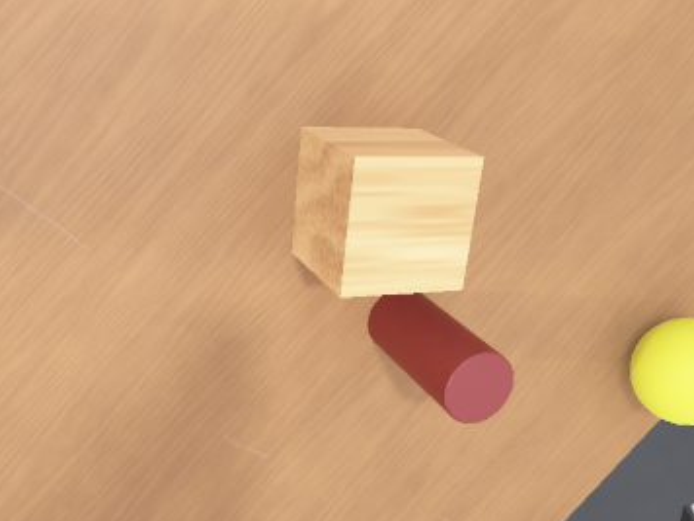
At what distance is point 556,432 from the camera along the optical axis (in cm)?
49.0

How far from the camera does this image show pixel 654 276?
0.48 m

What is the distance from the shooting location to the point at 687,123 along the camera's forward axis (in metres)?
0.45

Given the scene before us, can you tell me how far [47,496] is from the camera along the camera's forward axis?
378 mm

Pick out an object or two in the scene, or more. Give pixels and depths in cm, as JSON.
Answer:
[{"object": "block", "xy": [385, 209], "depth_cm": 33.6}, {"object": "cylinder", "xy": [441, 356], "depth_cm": 36.0}, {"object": "ball", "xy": [689, 371], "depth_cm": 44.6}]

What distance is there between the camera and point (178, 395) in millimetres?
388

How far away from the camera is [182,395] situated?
0.39 m
